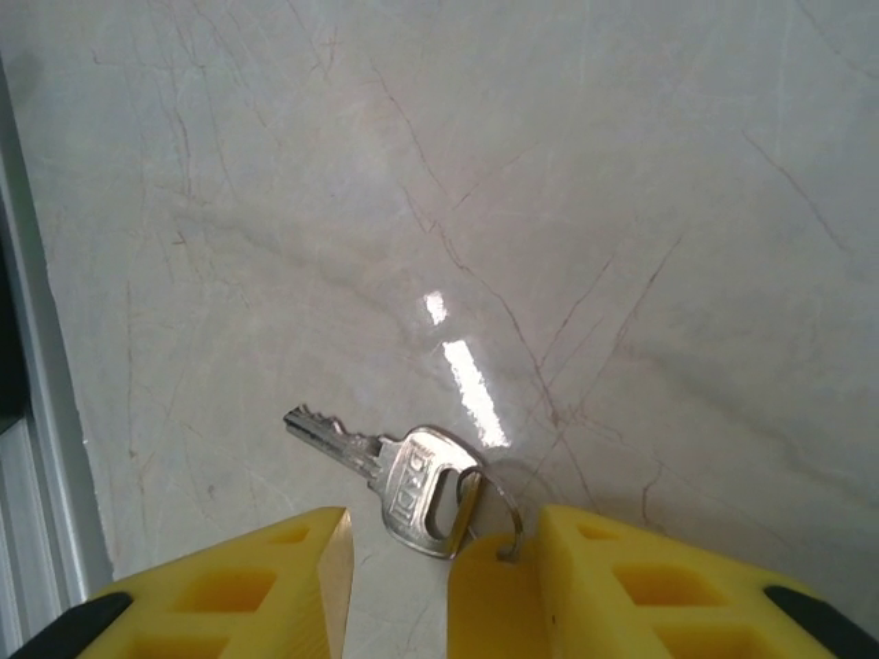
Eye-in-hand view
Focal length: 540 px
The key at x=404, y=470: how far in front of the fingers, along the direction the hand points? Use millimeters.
20 mm
